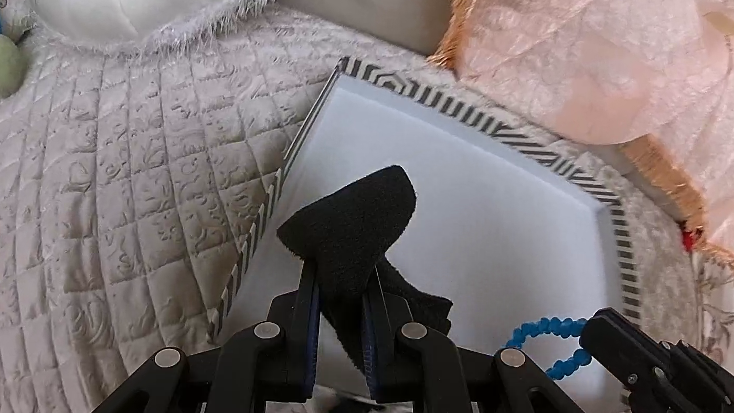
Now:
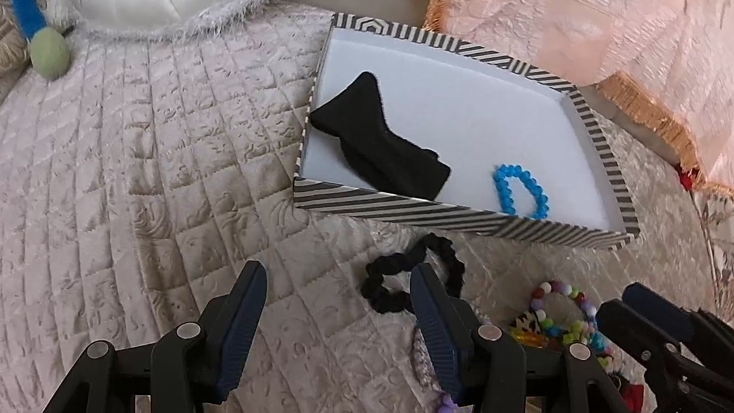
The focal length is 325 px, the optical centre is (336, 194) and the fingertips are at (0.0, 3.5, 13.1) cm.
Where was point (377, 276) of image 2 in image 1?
out of view
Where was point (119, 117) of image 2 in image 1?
[57, 172]
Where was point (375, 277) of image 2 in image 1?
out of view
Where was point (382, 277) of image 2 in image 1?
out of view
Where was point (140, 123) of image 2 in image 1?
[79, 183]
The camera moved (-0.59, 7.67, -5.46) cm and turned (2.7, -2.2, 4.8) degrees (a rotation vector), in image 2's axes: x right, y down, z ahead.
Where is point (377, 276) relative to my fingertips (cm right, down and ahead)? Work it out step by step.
In image 1: out of view, so can't triangulate
Depth ≈ 18.6 cm
Right of the camera ≈ 2.4 cm
Down from the camera ≈ 4.9 cm
From the fingertips = (right, down, depth) − fingertips = (2.4, 4.9, 18.6) − (0.0, 3.5, 13.1) = (2.4, 1.4, 5.5) cm
Between the fingers? no
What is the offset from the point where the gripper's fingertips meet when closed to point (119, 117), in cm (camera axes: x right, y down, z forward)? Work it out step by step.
In image 1: (57, 172)
Lens distortion: too large to triangulate
Depth ≈ 24.2 cm
Right of the camera ≈ -19.9 cm
Down from the camera ≈ -7.0 cm
From the fingertips = (right, down, depth) − fingertips = (-19.9, -7.0, 24.2) − (0.0, 3.5, 13.1) = (-19.9, -10.5, 11.1) cm
Between the fingers? no
